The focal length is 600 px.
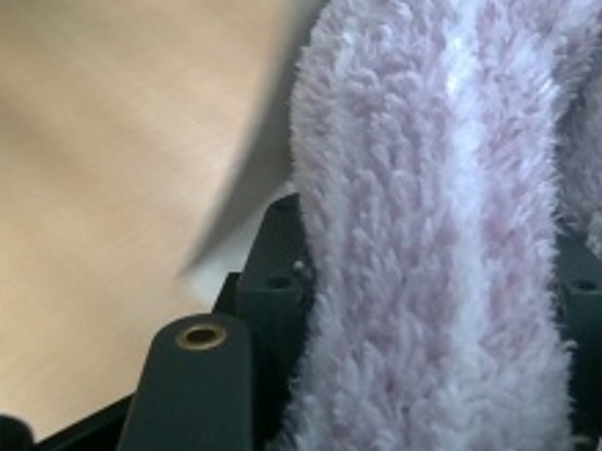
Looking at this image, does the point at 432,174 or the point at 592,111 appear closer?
the point at 432,174

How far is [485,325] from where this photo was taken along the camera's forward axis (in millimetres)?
67

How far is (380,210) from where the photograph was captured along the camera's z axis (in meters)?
0.074

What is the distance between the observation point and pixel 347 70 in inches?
3.30

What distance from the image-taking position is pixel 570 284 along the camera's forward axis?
0.074 metres

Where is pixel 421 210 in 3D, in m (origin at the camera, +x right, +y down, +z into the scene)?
(0.015, -0.002, 0.072)

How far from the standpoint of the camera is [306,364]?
74 mm

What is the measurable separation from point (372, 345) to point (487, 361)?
1.3 cm

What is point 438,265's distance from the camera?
6.9cm

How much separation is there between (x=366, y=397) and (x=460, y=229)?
2.2 cm

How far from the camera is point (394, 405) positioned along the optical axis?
6.5 centimetres

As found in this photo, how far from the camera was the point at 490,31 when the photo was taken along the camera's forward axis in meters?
0.081

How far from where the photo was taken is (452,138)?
0.075 m

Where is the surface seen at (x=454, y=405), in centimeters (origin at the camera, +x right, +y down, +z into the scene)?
(1.7, 1.9, 6.3)

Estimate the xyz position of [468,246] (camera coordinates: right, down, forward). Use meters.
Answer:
(0.020, 0.002, 0.070)

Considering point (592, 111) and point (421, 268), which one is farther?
point (592, 111)

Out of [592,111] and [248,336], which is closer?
[248,336]

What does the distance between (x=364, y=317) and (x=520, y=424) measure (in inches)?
0.83

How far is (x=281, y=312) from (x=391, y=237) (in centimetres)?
1.7

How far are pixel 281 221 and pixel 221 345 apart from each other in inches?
1.18

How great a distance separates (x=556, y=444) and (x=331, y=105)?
0.170ft
